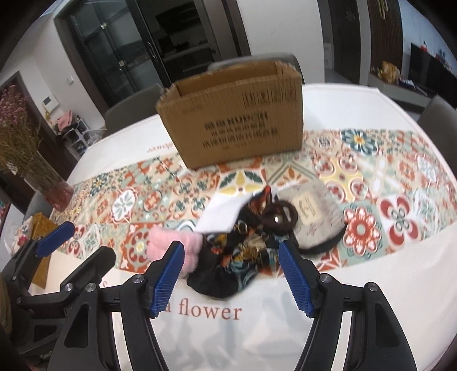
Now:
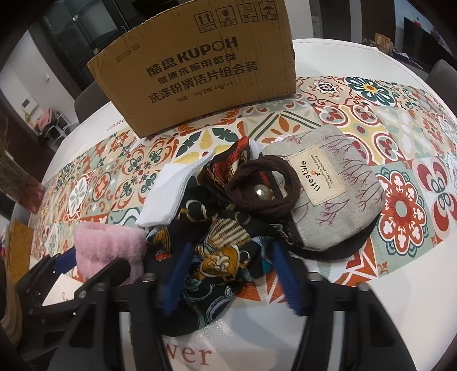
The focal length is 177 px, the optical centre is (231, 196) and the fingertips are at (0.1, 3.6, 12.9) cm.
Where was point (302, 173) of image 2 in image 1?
[299, 207]
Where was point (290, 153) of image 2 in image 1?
[293, 196]
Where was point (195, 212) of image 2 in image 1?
[242, 228]
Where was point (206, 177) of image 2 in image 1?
[247, 209]
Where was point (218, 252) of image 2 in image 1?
[250, 248]
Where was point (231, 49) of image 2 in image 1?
[263, 120]
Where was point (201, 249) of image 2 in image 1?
[241, 246]
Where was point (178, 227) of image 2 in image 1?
[233, 234]
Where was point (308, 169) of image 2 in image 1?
[302, 205]
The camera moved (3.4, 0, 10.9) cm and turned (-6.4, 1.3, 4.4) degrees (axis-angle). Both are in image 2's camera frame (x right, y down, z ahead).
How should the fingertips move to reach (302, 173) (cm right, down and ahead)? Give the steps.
In image 1: (299, 207)
Lens distortion: small
With the camera's turn undone = (299, 207) rotated by (6.4, -1.3, -4.4) degrees = (294, 182)
Shift in y = 182 - 173 = 9 px, too small to triangulate
Depth by eye ≈ 12.0 cm
Right of the camera ≈ 5.2 cm
Down from the camera ≈ -1.7 cm
Offset = (right, down, depth) - fingertips = (5.2, -1.7, 12.0) - (0.1, 3.6, 12.9) = (5.1, -5.3, -0.9) cm
Between the fingers? no
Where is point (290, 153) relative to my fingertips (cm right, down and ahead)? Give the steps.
In image 1: (293, 196)
Lens distortion: too large to triangulate
Depth by eye ≈ 13.1 cm
Right of the camera ≈ 4.7 cm
Down from the camera ≈ -3.4 cm
Offset = (right, down, depth) - fingertips = (4.7, -3.4, 13.1) - (0.1, 3.6, 12.9) = (4.6, -7.0, 0.2) cm
Between the fingers? no
